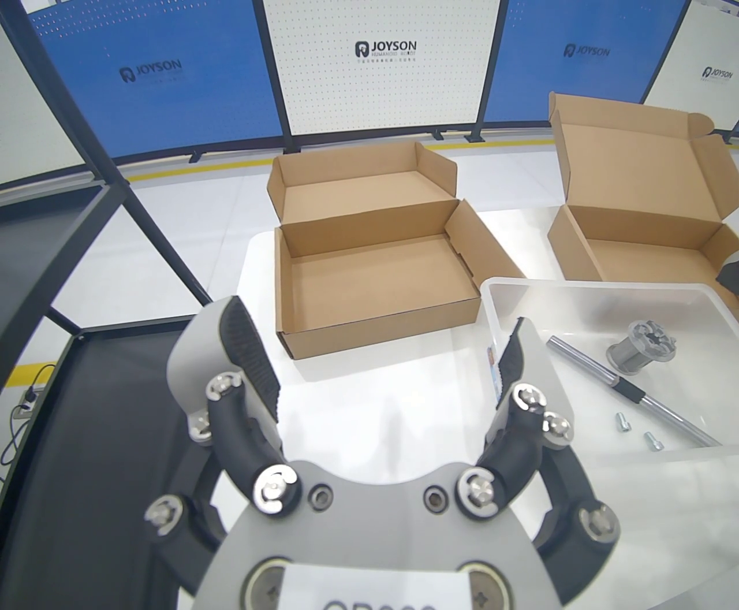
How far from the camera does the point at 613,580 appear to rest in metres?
0.217

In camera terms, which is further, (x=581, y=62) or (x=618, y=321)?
(x=581, y=62)

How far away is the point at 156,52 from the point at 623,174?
2.236m

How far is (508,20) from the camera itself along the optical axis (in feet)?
4.986

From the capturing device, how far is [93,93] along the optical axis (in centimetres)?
148.6

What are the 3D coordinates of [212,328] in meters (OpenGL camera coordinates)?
(-0.048, -0.008, -0.087)

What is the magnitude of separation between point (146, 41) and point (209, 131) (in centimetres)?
54.2

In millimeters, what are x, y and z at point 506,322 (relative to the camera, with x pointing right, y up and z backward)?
(198, -24, -381)

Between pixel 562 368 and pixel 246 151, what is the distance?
2.296 m

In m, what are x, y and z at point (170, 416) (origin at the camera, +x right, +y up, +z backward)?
(-0.365, -0.211, -0.506)

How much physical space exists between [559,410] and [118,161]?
272.5 centimetres

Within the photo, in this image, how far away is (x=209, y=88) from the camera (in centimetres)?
159.5

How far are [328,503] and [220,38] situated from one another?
219.3cm

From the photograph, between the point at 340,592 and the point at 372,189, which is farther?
the point at 372,189

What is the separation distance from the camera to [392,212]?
47.7cm

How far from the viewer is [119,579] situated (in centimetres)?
34.1

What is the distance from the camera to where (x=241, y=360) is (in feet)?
0.300

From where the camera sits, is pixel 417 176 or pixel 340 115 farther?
pixel 340 115

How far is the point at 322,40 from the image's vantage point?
4.935 feet

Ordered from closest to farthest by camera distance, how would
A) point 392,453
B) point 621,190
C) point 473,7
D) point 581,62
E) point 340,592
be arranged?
point 340,592, point 392,453, point 621,190, point 473,7, point 581,62

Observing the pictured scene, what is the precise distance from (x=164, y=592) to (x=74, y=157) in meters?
2.680

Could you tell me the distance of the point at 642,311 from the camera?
366 millimetres

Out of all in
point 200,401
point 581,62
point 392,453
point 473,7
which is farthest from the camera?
point 581,62
